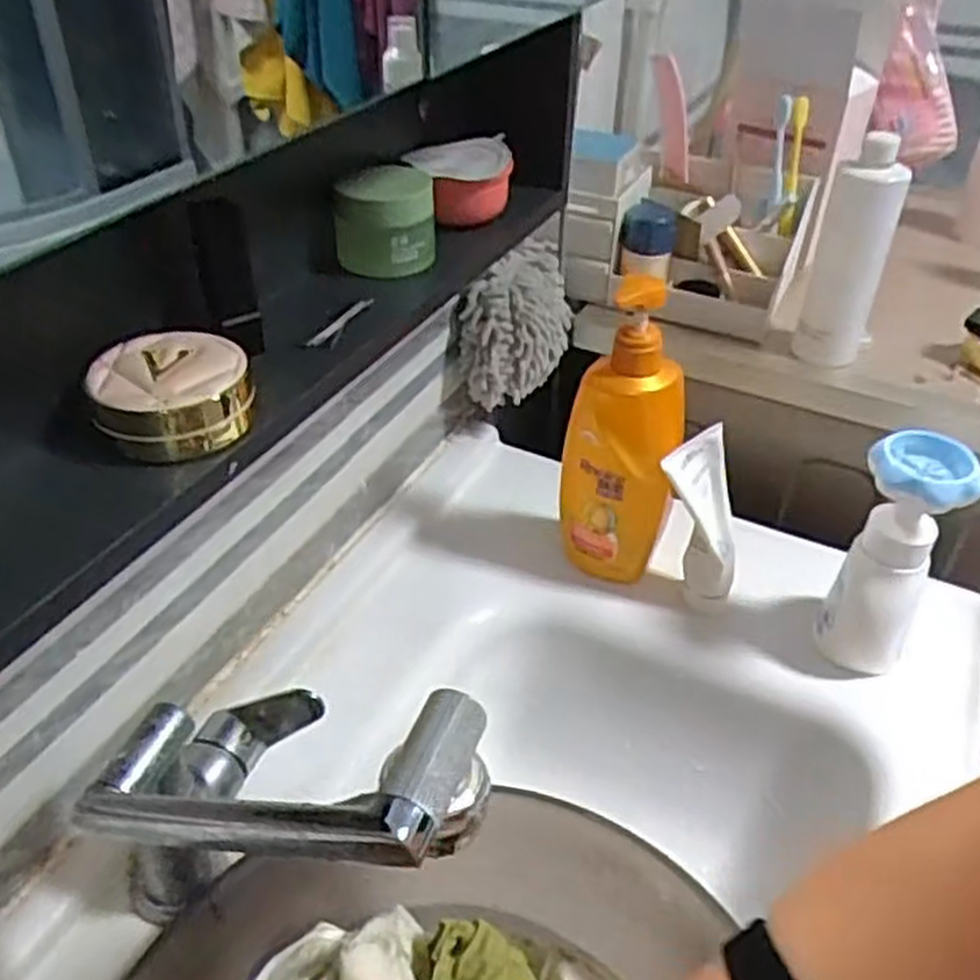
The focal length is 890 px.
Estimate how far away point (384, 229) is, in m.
0.55
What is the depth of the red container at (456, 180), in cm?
62.5
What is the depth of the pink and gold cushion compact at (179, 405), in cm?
42.6
